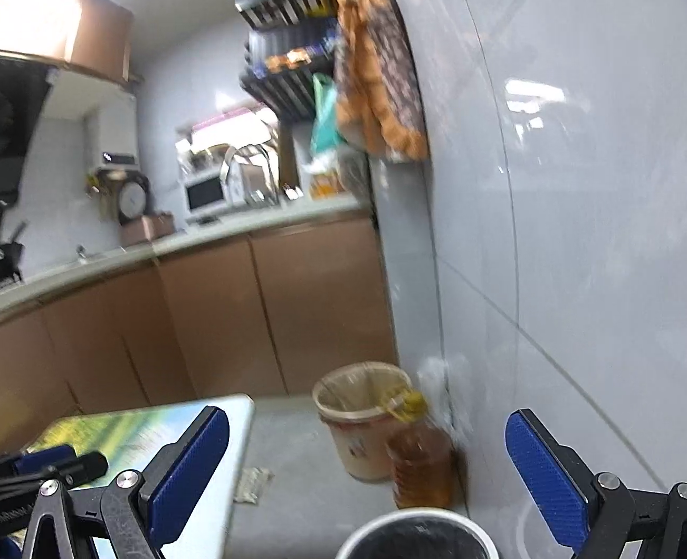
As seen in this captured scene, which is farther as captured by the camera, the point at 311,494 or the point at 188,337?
the point at 188,337

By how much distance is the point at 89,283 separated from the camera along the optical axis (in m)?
0.822

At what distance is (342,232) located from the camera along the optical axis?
3.575ft

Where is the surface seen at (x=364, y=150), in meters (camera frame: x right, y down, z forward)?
(0.052, -0.343, 0.815)

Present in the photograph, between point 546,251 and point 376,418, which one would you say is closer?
point 546,251

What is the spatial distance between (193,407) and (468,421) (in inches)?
22.41

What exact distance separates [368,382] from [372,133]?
28.43 inches

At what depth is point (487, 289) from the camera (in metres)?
0.416

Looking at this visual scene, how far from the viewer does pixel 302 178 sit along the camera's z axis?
63.27 inches

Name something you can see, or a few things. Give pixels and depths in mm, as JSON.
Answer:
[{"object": "beige bin", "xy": [363, 416], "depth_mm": 735}]

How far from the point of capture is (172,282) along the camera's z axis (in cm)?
120.6

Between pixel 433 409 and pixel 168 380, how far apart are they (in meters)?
1.022

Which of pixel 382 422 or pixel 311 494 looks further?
pixel 311 494

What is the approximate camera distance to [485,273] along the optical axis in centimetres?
41.6

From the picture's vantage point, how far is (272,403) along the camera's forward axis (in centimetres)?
126.7

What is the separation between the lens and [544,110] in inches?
7.20

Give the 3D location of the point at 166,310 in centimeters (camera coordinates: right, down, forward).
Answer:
(-75.0, 11.1, 122.7)

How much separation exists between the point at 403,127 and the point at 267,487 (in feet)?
3.556
